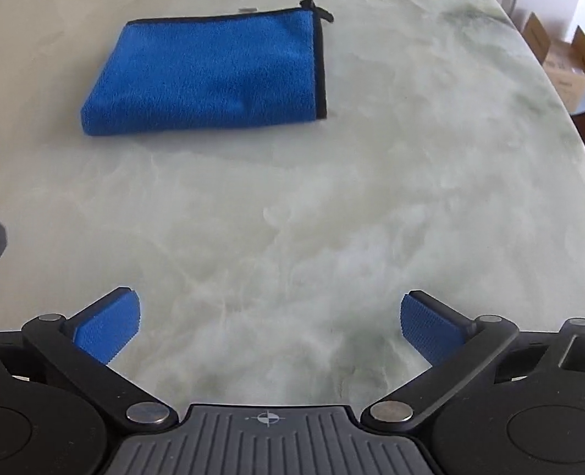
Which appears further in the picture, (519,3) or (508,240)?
(519,3)

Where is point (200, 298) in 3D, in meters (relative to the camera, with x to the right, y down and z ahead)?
(-0.052, 0.035, 0.231)

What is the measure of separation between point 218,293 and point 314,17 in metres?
0.253

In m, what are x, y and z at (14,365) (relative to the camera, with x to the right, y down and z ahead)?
(-0.060, 0.030, 0.071)

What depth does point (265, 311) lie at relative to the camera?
0.225 meters

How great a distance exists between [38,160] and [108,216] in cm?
10.5

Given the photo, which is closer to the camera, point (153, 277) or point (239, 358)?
point (239, 358)

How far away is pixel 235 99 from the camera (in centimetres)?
28.4

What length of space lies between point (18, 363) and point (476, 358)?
95 mm

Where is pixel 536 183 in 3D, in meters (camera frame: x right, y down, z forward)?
(0.177, -0.035, 0.258)

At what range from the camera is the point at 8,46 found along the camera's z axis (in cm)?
41.0

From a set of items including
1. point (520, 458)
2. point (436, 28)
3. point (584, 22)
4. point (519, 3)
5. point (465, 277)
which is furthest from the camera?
point (584, 22)

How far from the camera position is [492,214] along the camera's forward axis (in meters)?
0.248

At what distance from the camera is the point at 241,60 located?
0.302 metres

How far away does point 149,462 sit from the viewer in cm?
4.7

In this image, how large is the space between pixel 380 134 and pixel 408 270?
107mm

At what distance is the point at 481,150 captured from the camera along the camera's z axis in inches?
10.82

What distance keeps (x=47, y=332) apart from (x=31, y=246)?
220 millimetres

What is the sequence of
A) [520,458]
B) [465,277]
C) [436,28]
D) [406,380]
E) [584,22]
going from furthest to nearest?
[584,22] → [436,28] → [465,277] → [406,380] → [520,458]

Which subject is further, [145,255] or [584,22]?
[584,22]

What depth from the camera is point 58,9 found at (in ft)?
1.458

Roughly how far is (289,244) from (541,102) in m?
0.257

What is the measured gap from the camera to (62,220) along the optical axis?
0.263 m
